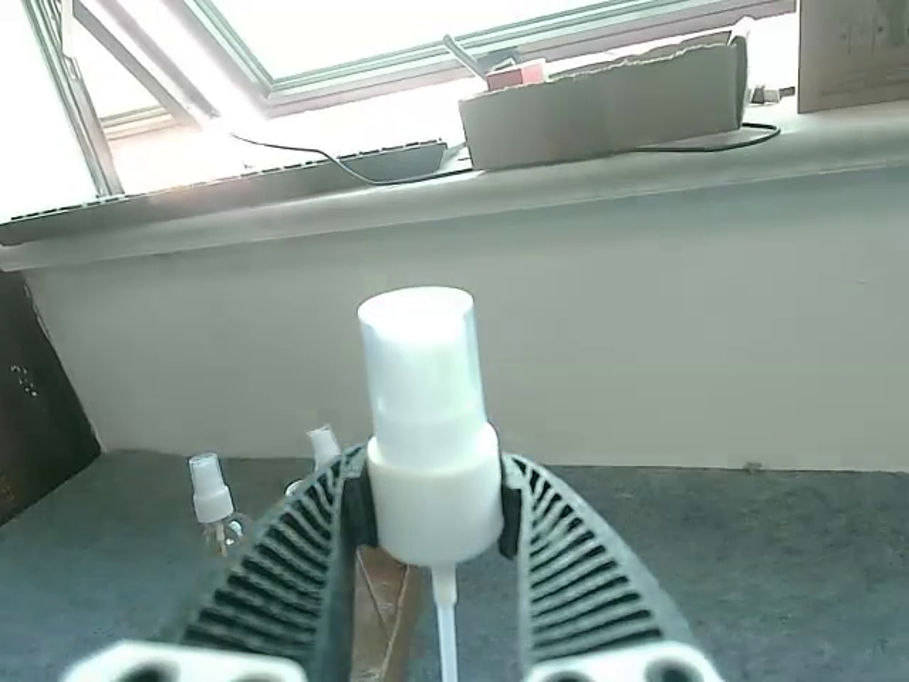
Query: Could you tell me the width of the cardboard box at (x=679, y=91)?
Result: ~5.3 centimeters
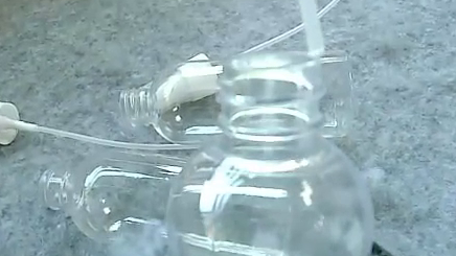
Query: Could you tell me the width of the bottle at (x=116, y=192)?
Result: ~5.9 centimeters
